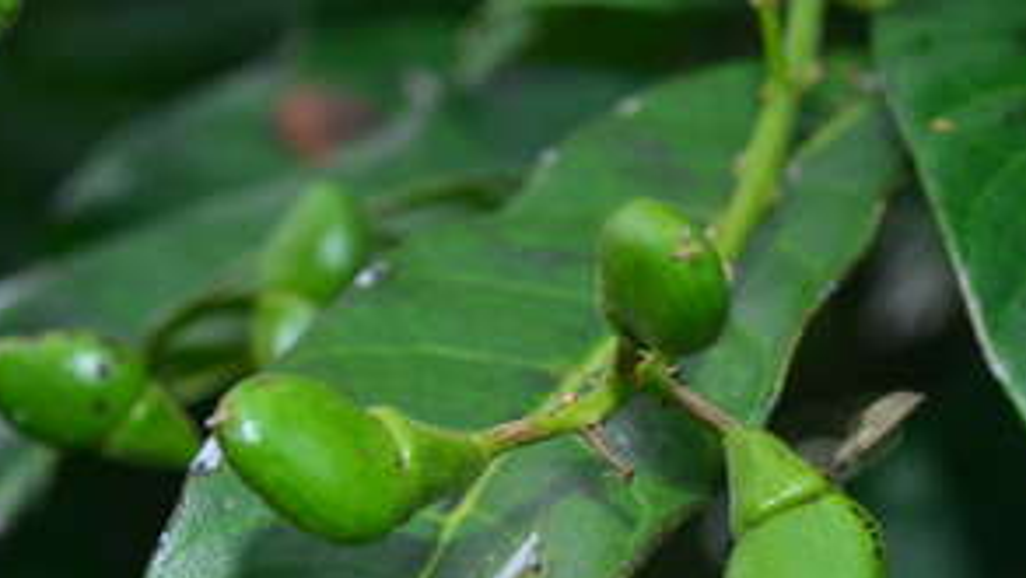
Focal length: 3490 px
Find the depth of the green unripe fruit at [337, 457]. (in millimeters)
About 254 millimeters.
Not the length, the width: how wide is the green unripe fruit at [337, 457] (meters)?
About 0.01 meters.
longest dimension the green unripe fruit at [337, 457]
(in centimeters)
About 2 centimeters.
